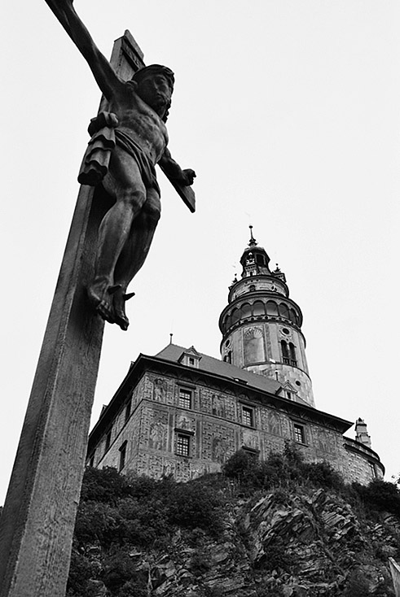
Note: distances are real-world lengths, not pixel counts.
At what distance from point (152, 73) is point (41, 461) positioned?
224cm

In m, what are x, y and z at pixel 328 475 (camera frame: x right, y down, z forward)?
(6.90, 9.50, 31.30)

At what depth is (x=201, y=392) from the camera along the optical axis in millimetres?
32812

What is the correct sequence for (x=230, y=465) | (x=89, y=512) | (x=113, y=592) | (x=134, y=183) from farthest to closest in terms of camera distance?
(x=230, y=465) → (x=89, y=512) → (x=113, y=592) → (x=134, y=183)

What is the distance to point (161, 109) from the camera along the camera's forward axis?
3.30 meters

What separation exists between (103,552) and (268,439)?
1541 cm

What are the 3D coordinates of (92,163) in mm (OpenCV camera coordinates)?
(-471, -591, 2559)

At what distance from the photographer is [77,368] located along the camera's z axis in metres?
2.39

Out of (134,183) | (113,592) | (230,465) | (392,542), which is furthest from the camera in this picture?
(230,465)

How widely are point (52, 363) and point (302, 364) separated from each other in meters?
44.9

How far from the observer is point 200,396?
32.5 meters

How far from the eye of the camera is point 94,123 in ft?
9.31

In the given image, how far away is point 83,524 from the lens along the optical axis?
20.1 meters

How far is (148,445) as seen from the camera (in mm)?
29125

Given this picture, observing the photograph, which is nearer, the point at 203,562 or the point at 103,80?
the point at 103,80

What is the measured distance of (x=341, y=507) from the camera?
80.6 feet

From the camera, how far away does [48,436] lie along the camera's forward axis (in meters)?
2.10

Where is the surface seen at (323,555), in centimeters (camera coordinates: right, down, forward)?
(442, 920, 2081)

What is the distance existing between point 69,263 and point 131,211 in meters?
0.38

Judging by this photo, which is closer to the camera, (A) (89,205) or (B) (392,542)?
(A) (89,205)

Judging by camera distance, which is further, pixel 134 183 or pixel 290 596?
pixel 290 596

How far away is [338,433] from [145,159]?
3617 cm

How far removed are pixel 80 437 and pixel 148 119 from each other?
179cm
